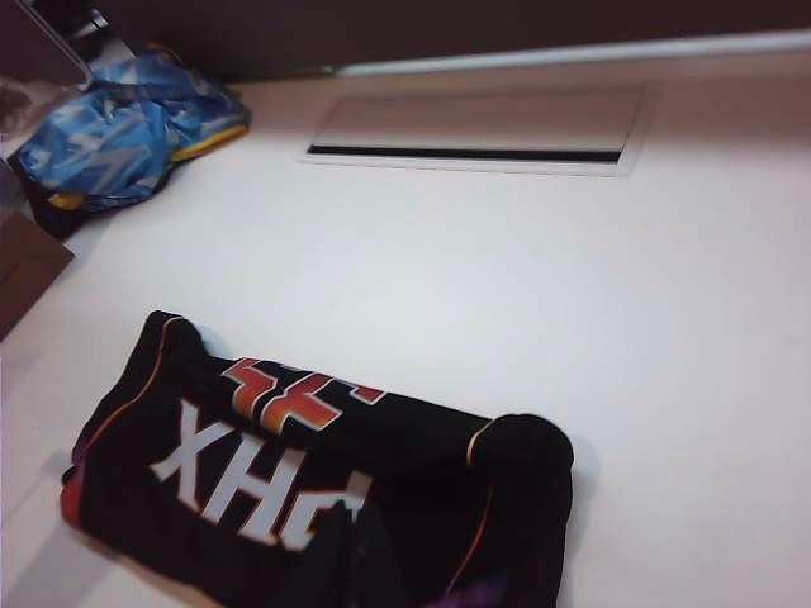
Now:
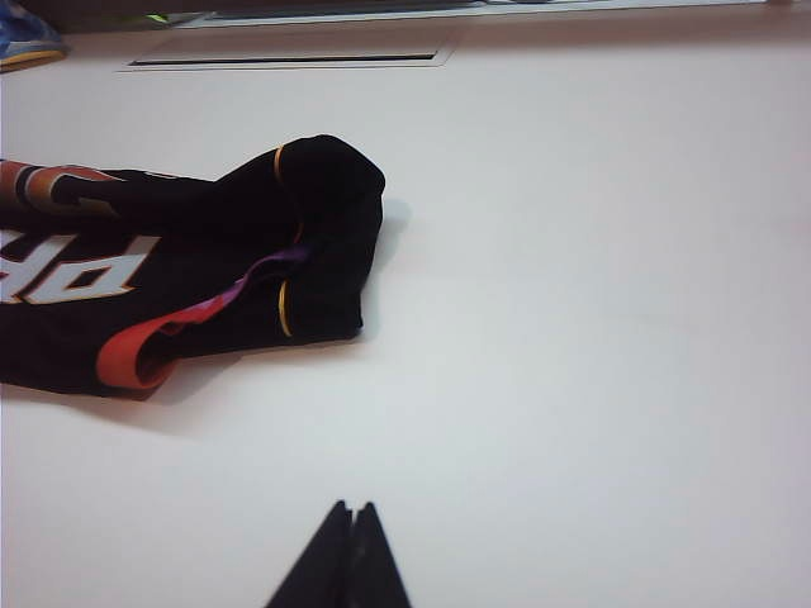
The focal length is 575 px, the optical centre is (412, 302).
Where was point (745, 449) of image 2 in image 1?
out of view
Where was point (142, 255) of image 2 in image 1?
[361, 499]
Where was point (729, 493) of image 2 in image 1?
out of view
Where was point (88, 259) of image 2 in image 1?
[318, 490]
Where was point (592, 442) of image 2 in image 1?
out of view
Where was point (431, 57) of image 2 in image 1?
[617, 158]
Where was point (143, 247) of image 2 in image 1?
[359, 488]
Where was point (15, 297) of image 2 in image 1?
[271, 534]
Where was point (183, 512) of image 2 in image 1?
out of view
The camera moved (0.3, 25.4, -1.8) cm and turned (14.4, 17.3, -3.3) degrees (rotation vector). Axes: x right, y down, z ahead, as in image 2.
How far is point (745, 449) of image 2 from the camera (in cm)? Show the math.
Match in image 1: out of view, so can't triangulate
Estimated depth: about 21.4 cm
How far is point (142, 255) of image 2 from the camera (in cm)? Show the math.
Match in image 1: (361, 499)
Lens distortion: small
Without the rotation = (361, 499) rotated by (-14.4, -17.3, 3.3) degrees = (134, 698)
Disparity in y = 698 - 255 = 443 px
Pixels from centre = 698 - 302 = 396 px
Depth = (focal length * move down - pixels from centre * move ahead) / disparity = (575 * 25.4 - 396 * (-1.8)) / 443 = (14605 - (-712.8)) / 443 = 15317.8 / 443 = 34.6 cm
